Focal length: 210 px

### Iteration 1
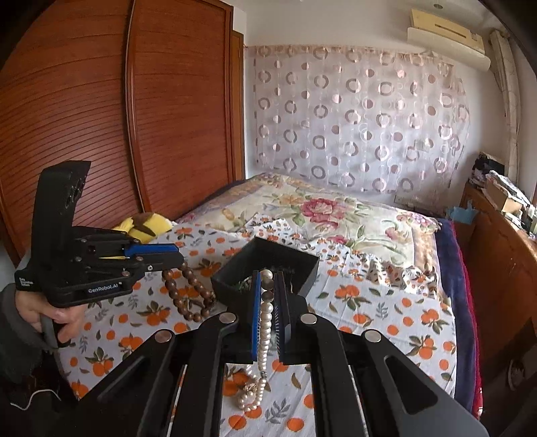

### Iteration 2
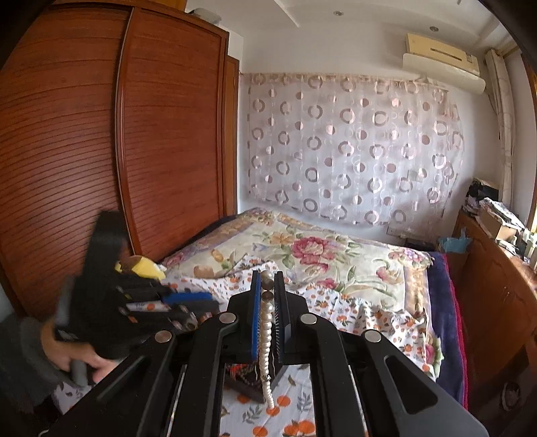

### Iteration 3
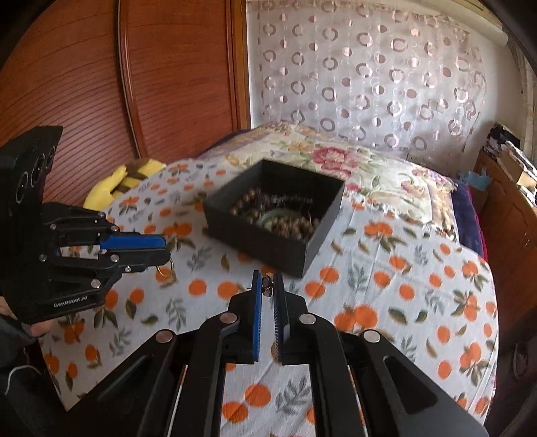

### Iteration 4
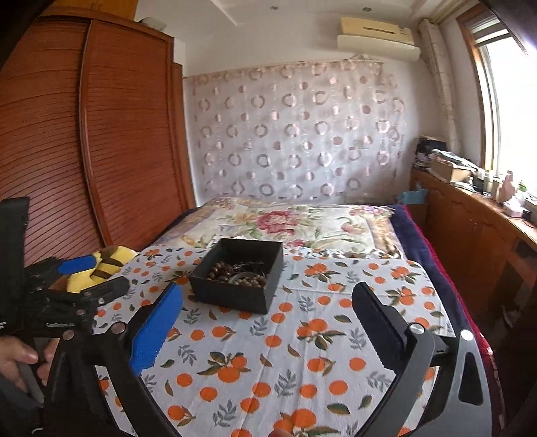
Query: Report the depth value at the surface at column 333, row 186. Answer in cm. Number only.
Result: 207.1
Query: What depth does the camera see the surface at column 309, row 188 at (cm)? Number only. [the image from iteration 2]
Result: 208.5
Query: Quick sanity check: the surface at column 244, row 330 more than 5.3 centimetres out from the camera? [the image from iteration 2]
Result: yep
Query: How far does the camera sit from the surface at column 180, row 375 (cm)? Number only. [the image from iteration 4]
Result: 19.4
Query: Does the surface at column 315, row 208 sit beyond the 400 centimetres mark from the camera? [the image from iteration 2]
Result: nope
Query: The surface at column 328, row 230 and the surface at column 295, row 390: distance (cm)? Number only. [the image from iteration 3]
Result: 19.1
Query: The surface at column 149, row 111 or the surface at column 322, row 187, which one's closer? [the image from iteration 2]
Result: surface at column 149, row 111
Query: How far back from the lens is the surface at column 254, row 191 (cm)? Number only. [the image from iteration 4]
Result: 228.8
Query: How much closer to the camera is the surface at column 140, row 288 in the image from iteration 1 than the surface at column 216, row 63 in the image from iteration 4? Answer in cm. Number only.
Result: 141.4
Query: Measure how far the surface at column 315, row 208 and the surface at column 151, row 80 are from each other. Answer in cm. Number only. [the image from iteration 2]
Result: 186.2
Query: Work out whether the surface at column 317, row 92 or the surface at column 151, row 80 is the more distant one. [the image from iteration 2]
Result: surface at column 317, row 92
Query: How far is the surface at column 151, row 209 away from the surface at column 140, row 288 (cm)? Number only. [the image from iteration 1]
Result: 72.3
